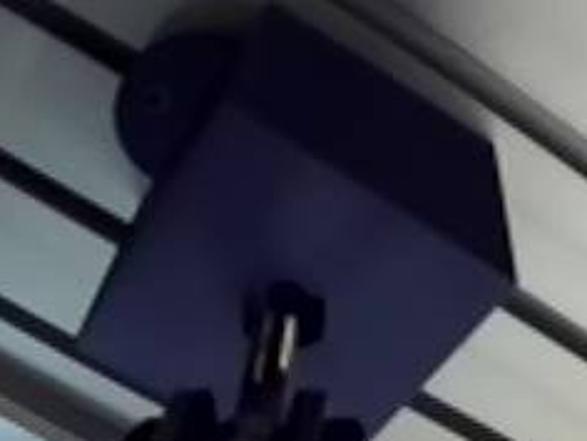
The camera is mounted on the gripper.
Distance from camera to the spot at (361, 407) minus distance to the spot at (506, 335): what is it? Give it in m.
-0.071m.
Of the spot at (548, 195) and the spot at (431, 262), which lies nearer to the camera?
The spot at (431, 262).
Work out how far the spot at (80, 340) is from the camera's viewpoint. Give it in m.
0.219m.
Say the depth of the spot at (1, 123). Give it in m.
0.276m.
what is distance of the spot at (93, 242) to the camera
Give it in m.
0.293m.
